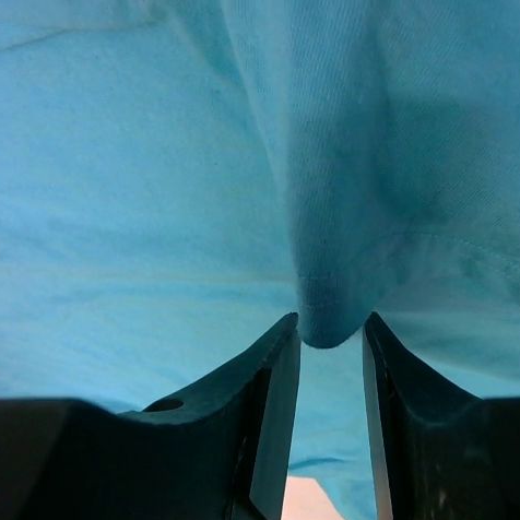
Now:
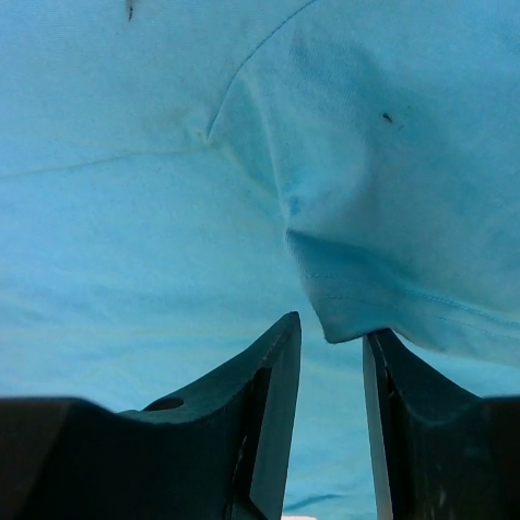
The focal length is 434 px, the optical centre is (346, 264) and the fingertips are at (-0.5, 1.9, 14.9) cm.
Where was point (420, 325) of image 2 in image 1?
[441, 283]
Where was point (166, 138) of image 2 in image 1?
[93, 6]
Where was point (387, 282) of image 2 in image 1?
[399, 227]
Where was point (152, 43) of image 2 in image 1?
out of view
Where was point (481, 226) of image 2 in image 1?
out of view
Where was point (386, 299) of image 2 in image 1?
[395, 256]
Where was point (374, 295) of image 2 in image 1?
[378, 259]
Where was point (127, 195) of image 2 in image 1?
[62, 97]
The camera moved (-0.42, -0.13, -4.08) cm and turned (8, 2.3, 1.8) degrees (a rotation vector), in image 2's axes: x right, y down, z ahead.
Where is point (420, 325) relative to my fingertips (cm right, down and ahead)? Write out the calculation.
In image 1: (441, 283)
Lens distortion: small
Without the rotation = (441, 283) rotated by (-8, -2.3, -1.8) degrees = (426, 341)
Disparity in y = 341 - 325 = 16 px
Pixels from centre = 341 - 264 = 77 px
Depth = (focal length * move down - pixels from centre * move ahead) / disparity = (434 * (-0.13) - 77 * (-4.08)) / 16 = (-56.42 - (-314.16)) / 16 = 257.74 / 16 = 16.1 cm
Right of the camera = (x - centre x) * depth / focal length = (420 - 346) * 16.1 / 434 = 2.7 cm
Down from the camera = (y - centre y) * depth / focal length = (325 - 264) * 16.1 / 434 = 2.3 cm
Offset = (right, down, depth) - fingertips = (2.7, 2.3, 16.1) - (-0.5, 1.9, 14.9) = (3.2, 0.4, 1.2) cm
Would closing now pinch that exact spot? maybe
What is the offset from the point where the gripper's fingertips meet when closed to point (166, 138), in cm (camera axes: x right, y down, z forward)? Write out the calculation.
In image 1: (93, 6)
Lens distortion: small
Without the rotation = (93, 6) rotated by (-8, -2.3, -1.8) degrees = (81, 85)
Disparity in x = 81 - 166 = -85 px
Pixels from centre = 81 - 346 = -265 px
Depth = (focal length * move right - pixels from centre * move ahead) / disparity = (434 * (-0.42) - (-265) * (-4.08)) / (-85) = (-182.28 - 1081.2) / (-85) = -1263.48 / (-85) = 14.9 cm
Right of the camera = (x - centre x) * depth / focal length = (166 - 346) * 14.9 / 434 = -6.2 cm
Down from the camera = (y - centre y) * depth / focal length = (138 - 264) * 14.9 / 434 = -4.3 cm
Offset = (right, down, depth) - fingertips = (-6.2, -4.3, 14.9) - (-0.5, 1.9, 14.9) = (-5.7, -6.2, 0.0) cm
Would closing now pinch that exact spot? no
